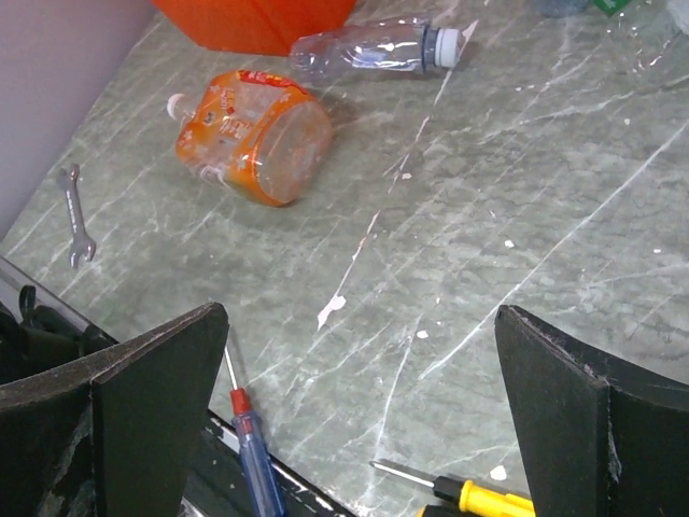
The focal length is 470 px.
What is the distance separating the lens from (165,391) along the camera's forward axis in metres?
0.112

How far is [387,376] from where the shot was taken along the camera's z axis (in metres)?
0.350

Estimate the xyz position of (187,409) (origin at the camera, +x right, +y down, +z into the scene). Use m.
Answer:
(-0.041, 0.040, 0.125)

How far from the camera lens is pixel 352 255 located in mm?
402

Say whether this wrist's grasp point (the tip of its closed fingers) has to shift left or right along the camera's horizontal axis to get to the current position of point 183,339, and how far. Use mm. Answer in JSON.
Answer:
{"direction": "left", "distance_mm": 47}

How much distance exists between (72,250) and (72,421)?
0.564 meters

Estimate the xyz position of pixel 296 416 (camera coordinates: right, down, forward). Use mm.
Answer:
(-37, 124, 370)

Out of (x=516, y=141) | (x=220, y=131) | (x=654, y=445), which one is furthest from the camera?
(x=220, y=131)

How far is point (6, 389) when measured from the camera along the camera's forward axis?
0.284 feet

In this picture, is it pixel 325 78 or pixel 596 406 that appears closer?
pixel 596 406

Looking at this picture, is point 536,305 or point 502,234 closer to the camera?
point 536,305

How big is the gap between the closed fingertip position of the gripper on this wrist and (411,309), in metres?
0.218

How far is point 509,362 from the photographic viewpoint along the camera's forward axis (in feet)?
0.428

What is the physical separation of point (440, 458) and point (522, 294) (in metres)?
0.127

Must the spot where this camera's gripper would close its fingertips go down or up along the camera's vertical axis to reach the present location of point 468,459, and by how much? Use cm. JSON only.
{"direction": "down", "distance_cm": 11.5}

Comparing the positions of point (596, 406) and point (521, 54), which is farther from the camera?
point (521, 54)

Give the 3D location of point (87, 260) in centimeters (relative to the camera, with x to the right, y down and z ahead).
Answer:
(-29.3, 0.2, 55.4)

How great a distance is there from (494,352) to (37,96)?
0.665m

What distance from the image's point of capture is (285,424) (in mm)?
372

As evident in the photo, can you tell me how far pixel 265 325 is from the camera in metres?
0.415

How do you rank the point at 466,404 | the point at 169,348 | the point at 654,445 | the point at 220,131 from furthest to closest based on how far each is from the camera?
the point at 220,131 > the point at 466,404 > the point at 169,348 > the point at 654,445

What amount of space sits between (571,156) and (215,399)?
1.159ft

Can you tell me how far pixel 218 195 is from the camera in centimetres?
50.2

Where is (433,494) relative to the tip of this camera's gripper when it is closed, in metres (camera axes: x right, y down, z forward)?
(0.054, 0.139, 0.157)

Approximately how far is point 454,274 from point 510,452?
0.131 m

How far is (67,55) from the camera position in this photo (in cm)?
65.2

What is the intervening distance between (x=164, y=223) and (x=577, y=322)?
422 millimetres
